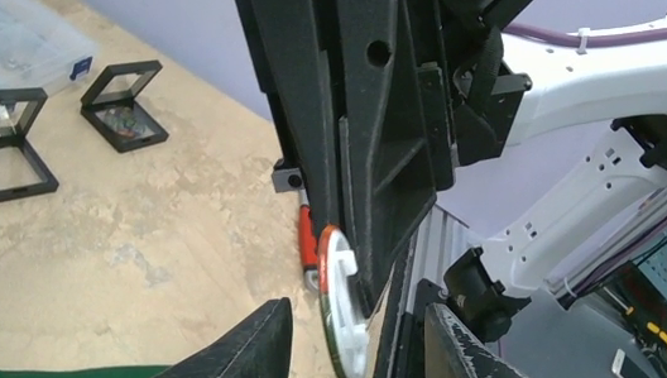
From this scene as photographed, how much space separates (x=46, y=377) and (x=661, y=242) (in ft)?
2.725

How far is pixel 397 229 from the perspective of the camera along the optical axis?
0.623 ft

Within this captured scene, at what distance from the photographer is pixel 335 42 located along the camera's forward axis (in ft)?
0.615

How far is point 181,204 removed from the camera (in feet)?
2.036

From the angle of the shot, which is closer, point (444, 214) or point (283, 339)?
point (283, 339)

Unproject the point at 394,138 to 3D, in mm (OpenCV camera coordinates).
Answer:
(23, -18, 202)

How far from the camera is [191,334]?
20.04 inches

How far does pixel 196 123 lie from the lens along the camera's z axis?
0.737 metres

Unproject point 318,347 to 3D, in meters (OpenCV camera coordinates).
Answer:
(-0.014, 0.168, 0.575)

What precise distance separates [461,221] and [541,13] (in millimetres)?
360

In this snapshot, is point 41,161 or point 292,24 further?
point 41,161

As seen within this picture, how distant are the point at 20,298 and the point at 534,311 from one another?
2.280 ft

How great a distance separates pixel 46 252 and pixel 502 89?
1.344 ft

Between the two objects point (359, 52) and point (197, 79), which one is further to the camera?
point (197, 79)

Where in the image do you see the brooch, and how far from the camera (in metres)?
(344,326), 0.138 metres

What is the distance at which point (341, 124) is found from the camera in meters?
0.174

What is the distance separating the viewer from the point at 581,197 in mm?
493

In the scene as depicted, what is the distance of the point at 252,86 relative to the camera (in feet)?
2.792
